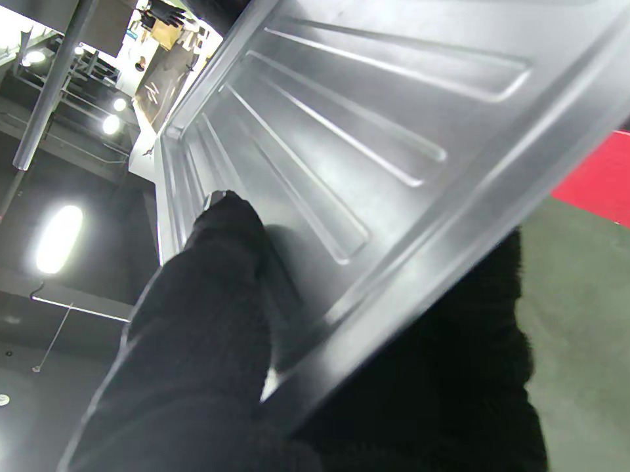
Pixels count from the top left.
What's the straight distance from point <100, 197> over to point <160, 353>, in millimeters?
Straight line: 5643mm.

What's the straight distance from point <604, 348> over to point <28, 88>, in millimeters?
Straight line: 6457mm.

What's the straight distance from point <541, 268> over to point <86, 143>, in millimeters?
Straight line: 5940mm.

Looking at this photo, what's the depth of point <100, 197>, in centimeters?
I'd estimate 486.1cm.

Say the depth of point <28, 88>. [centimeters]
The camera is 480.0cm from point <28, 88>.

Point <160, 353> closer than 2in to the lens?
no

